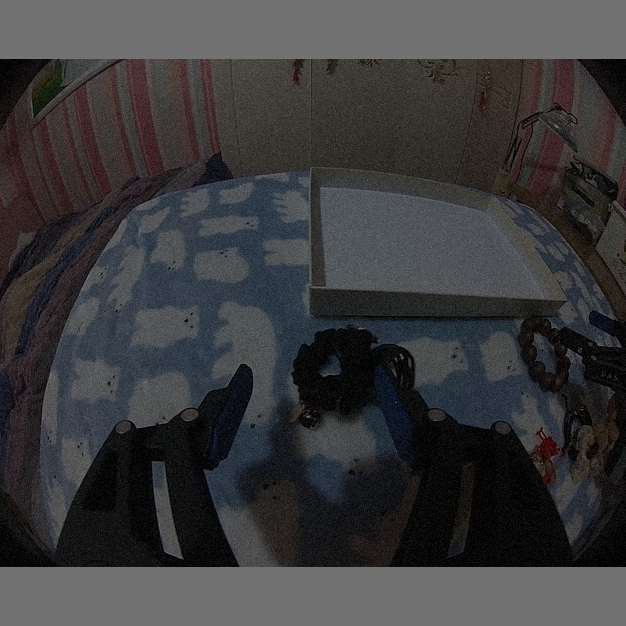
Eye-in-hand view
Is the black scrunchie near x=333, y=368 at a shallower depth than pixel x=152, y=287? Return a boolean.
true
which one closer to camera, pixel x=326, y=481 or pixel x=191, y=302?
Weighing pixel x=326, y=481 against pixel x=191, y=302 for camera distance, the nearer is pixel x=326, y=481.
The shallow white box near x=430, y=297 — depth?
In camera coordinates, the shallow white box near x=430, y=297 has a depth of 17.3 centimeters.
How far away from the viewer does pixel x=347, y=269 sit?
From the viewpoint of this photo, pixel x=347, y=269 is 22.8 centimeters away.
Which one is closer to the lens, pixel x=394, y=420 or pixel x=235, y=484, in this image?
Weighing pixel x=394, y=420 against pixel x=235, y=484 for camera distance, the nearer is pixel x=394, y=420.
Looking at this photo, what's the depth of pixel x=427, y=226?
Pixel x=427, y=226 is at a depth of 28.4 centimeters.
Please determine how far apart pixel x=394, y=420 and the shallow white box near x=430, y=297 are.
In the real scene, pixel x=394, y=420 and the shallow white box near x=430, y=297 are separated by 12.1 centimeters, point to point.
